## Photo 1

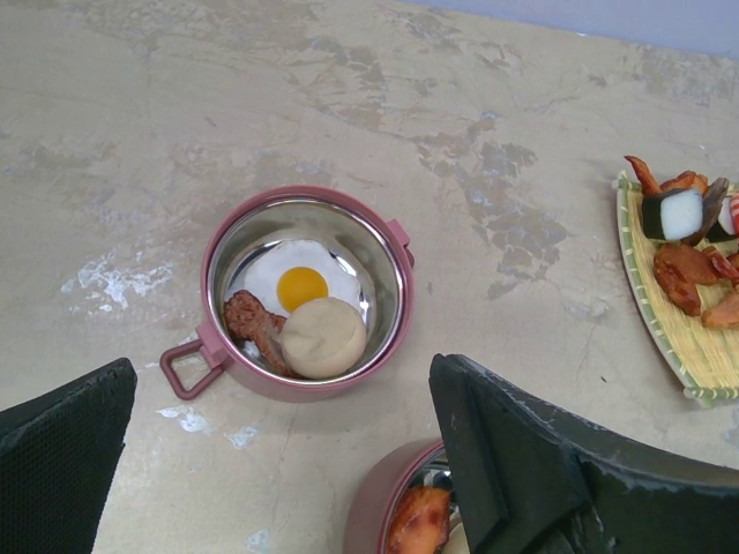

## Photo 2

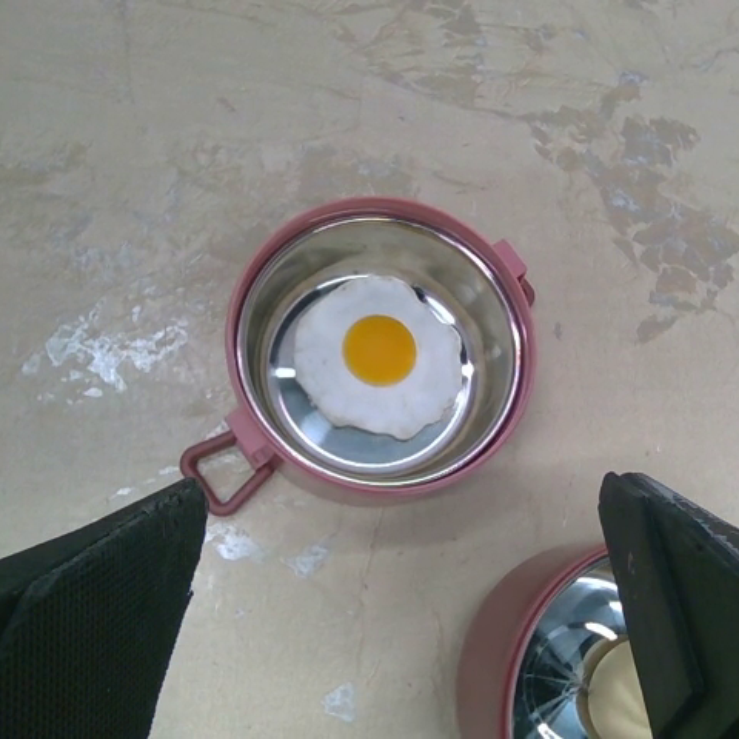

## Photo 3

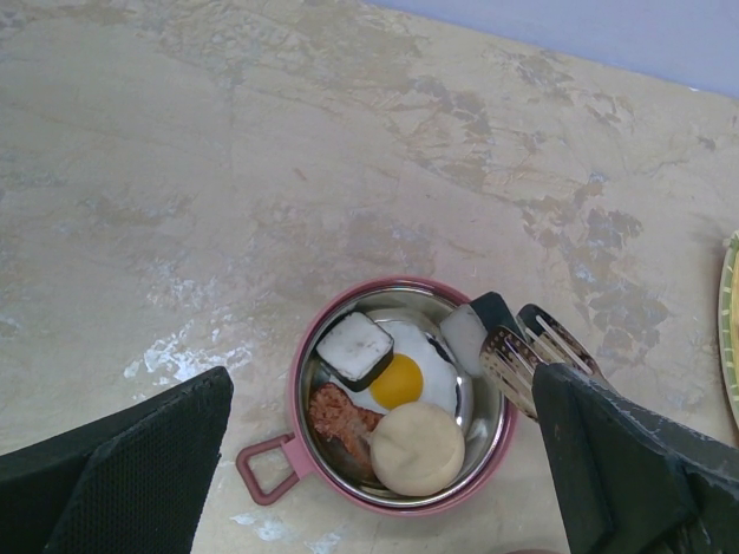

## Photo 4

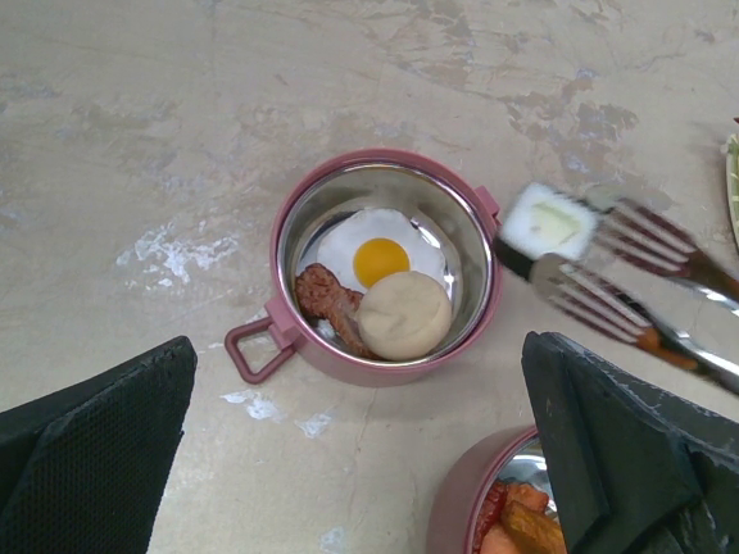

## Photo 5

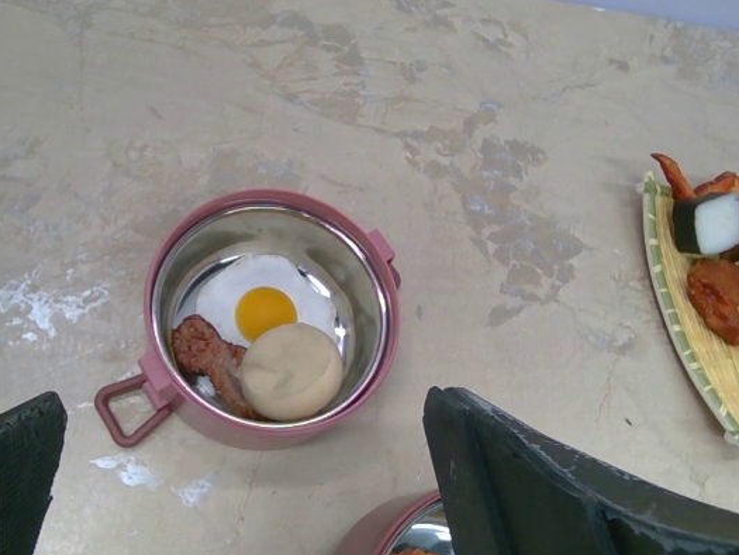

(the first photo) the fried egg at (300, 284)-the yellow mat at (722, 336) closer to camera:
The fried egg
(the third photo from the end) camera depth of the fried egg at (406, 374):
35.6 centimetres
